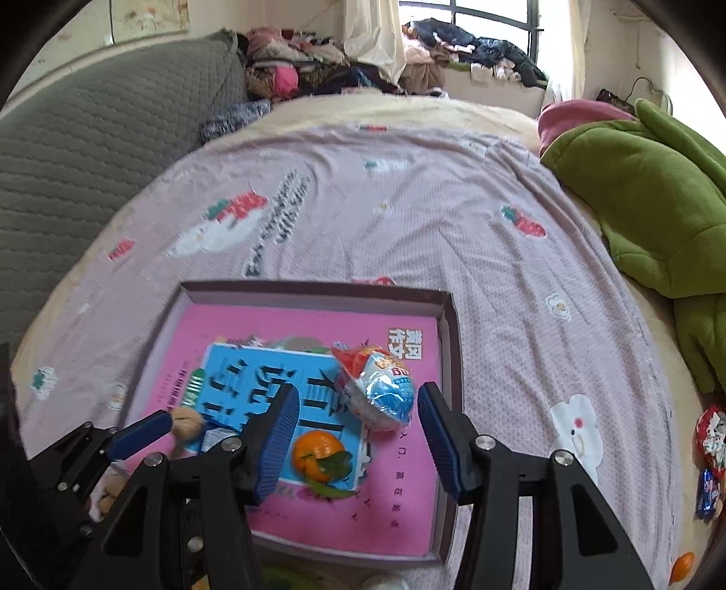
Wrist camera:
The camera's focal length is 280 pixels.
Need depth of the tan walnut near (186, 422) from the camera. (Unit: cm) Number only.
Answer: 18.7
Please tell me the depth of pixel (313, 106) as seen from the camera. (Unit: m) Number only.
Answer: 0.938
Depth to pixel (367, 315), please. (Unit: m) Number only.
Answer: 0.265
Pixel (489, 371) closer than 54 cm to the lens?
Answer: Yes.
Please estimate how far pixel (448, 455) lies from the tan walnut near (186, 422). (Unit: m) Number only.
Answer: 0.210
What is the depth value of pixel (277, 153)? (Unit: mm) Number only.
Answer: 532
